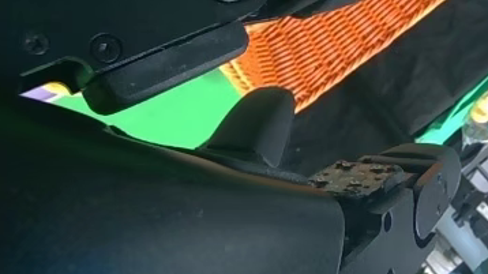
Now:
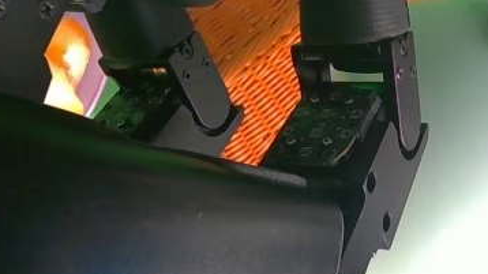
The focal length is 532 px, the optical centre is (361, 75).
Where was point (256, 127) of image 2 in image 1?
[309, 56]
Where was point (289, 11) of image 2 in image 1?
out of view
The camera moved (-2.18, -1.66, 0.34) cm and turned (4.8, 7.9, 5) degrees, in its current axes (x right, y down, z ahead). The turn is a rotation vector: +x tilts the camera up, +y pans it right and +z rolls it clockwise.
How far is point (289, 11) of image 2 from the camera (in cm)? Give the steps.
Same point in image 1: out of view, so can't triangulate
Depth ≈ 37.0 cm
